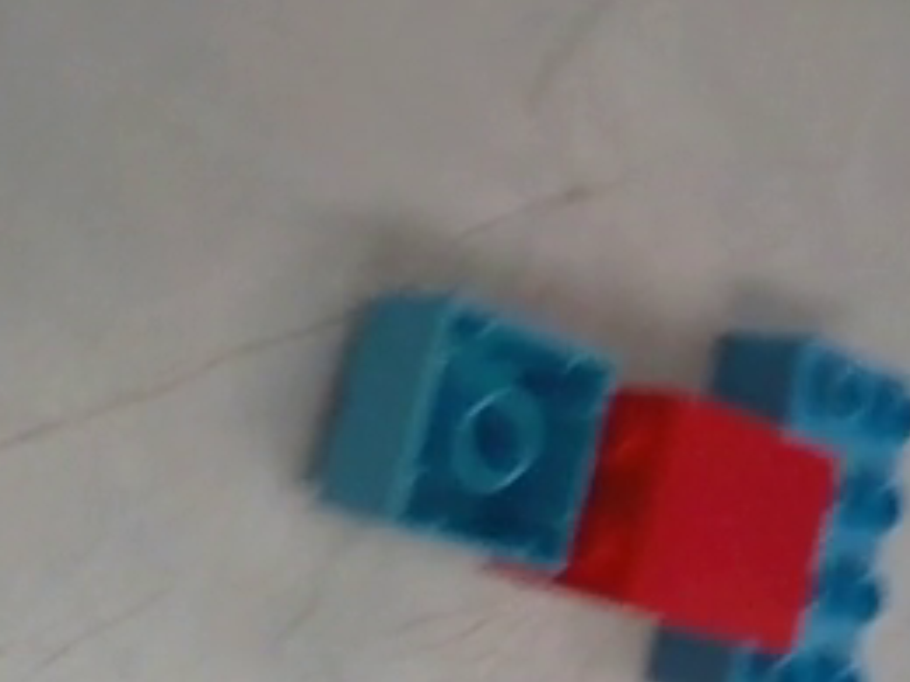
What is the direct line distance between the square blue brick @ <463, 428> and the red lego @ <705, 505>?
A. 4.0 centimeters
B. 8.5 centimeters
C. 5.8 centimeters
A.

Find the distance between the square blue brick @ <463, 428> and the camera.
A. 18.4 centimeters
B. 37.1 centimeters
A.

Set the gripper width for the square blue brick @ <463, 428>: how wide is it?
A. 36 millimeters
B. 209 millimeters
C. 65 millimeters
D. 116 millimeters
A.

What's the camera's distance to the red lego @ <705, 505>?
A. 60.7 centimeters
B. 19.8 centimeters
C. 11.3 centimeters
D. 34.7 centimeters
B.

